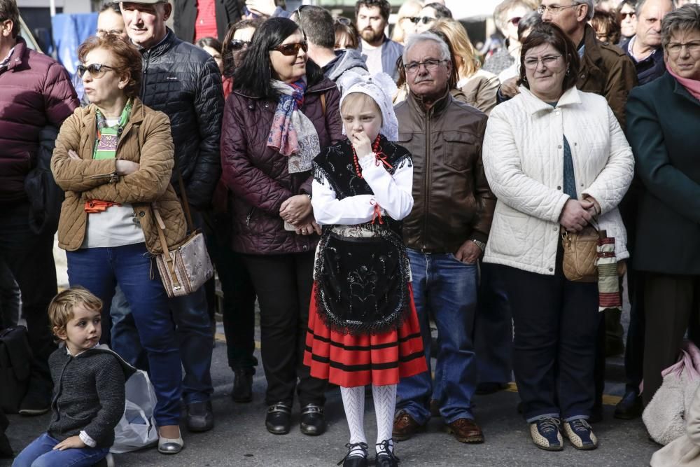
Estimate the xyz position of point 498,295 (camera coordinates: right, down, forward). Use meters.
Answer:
(0.89, 0.37, 11.05)

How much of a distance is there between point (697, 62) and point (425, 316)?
2.01 metres

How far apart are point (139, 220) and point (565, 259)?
2133 millimetres

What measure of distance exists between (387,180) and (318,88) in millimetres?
1844

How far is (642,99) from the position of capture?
9.47 m

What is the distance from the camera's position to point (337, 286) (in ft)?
28.7

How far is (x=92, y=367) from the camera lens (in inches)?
344

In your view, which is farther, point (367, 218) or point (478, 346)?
point (478, 346)

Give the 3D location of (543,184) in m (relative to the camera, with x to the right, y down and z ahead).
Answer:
(0.96, -0.24, 9.17)

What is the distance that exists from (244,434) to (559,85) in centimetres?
259

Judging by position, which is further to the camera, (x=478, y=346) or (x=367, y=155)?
(x=478, y=346)

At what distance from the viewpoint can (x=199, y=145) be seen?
10.3 meters

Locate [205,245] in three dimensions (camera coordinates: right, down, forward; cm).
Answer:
(-78, 6, 992)

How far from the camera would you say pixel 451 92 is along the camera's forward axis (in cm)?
1045

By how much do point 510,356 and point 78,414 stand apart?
141 inches

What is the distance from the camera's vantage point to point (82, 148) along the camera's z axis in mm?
9227

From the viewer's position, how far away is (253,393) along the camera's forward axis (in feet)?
37.7

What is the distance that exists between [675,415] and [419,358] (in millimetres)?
1372

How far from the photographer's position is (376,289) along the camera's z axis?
866 cm

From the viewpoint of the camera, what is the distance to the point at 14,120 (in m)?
10.2
